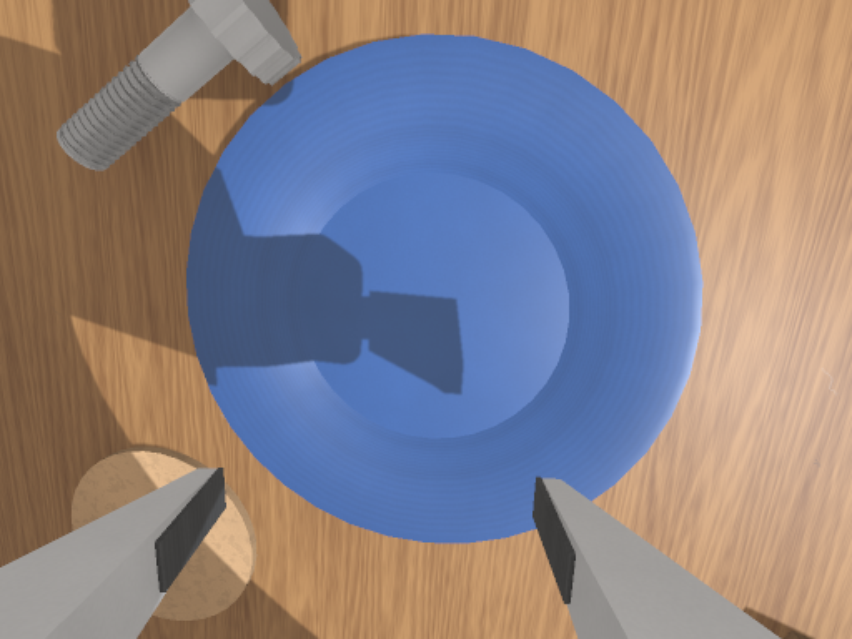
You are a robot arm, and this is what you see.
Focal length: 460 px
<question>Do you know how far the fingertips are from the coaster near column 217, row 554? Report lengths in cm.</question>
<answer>12.4 centimeters.</answer>
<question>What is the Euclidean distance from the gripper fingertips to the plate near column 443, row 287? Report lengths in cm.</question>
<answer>7.0 centimeters.</answer>
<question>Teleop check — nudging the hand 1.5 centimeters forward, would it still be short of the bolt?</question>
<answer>Yep.</answer>
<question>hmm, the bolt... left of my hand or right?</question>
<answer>Left.</answer>
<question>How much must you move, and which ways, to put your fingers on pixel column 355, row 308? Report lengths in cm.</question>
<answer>Left 1.3 centimeters, then up 3.8 centimeters, then forward 5.3 centimeters.</answer>
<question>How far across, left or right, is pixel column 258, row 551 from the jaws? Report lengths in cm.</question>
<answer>Left 6.1 centimeters.</answer>
